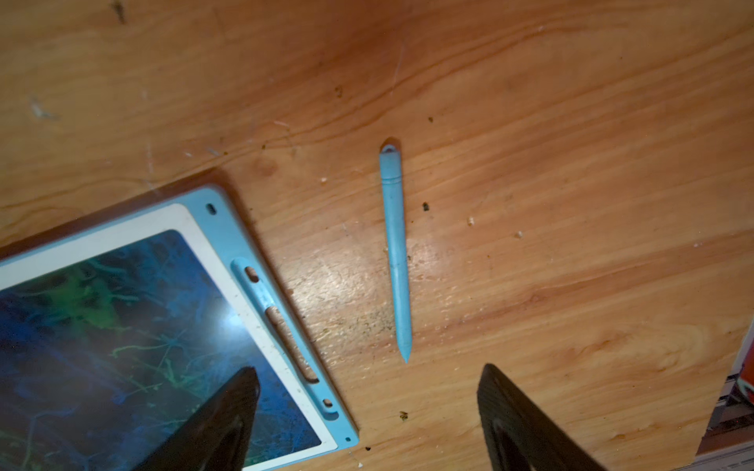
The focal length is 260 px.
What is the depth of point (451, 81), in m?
0.104
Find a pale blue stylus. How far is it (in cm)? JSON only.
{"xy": [391, 174], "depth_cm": 11.4}
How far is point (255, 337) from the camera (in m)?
0.142
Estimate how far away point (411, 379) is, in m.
0.170
